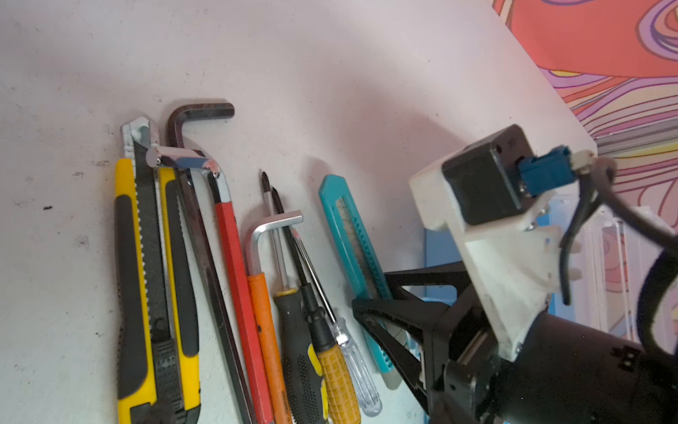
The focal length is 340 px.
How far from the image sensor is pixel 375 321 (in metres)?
0.246

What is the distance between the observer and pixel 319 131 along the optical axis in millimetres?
269

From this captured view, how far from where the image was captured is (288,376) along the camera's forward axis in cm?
20.7

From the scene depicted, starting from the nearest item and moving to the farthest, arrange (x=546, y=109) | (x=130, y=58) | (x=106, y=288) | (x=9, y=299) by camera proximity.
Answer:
(x=9, y=299) → (x=106, y=288) → (x=130, y=58) → (x=546, y=109)

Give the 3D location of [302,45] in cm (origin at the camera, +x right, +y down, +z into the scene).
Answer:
(-3.1, -12.2, 26.9)

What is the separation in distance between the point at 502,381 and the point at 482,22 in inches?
18.30

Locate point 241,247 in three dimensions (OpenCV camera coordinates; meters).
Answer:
(-0.063, 0.022, 0.211)

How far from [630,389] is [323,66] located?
0.258 m

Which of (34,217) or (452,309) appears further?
(452,309)

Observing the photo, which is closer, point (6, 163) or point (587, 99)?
point (6, 163)

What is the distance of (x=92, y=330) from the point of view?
152 mm

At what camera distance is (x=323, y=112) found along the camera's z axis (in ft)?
0.902

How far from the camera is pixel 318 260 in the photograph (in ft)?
0.826

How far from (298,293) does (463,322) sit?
0.321 feet

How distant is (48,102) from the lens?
153 millimetres

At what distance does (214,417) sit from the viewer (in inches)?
7.35

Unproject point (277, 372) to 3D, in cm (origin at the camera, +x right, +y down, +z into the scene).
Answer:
(-3.9, 9.3, 20.5)

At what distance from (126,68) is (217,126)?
0.187ft

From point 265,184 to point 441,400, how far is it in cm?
16.6

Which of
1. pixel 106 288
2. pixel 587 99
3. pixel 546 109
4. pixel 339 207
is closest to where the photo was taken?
pixel 106 288

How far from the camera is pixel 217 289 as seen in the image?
7.48 inches

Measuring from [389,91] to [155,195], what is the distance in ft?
0.787

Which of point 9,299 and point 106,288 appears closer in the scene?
point 9,299
